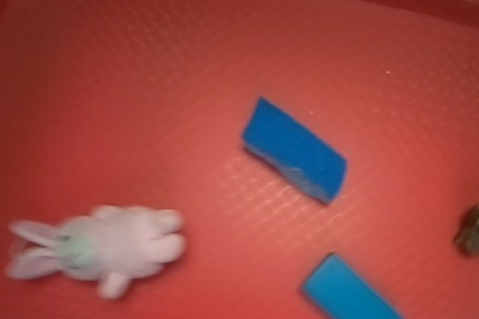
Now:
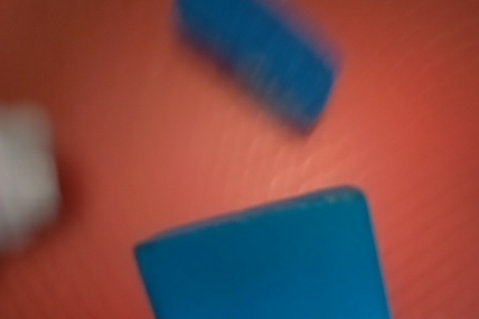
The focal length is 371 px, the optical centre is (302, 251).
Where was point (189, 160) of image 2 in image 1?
[253, 223]
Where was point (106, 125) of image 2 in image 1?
[198, 204]
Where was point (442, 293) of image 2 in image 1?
[424, 302]
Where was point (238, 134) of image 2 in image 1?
[283, 205]
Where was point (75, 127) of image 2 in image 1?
[177, 205]
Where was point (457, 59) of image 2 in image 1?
[425, 143]
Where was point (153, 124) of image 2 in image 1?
[228, 201]
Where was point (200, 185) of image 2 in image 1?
[261, 239]
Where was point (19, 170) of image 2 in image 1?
[153, 238]
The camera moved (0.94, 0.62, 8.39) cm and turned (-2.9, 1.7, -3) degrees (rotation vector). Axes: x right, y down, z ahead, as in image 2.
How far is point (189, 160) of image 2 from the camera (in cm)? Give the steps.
Match in image 1: (253, 223)
Lens distortion: small
Corrected for the turn = (253, 223) rotated by (2.9, -1.7, 3) degrees = (244, 201)
Disparity in x = 244 - 189 = 55 px
Pixels from centre = 244 - 302 = -58 px
Depth = (focal length * move right - pixels from centre * move ahead) / disparity = (371 * 0.94 - (-58) * 8.39) / 55 = (348.74 - (-486.62)) / 55 = 835.36 / 55 = 15.2 cm
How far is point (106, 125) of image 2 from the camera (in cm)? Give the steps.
Match in image 1: (198, 204)
Lens distortion: too large to triangulate
Depth by eye: about 15.1 cm
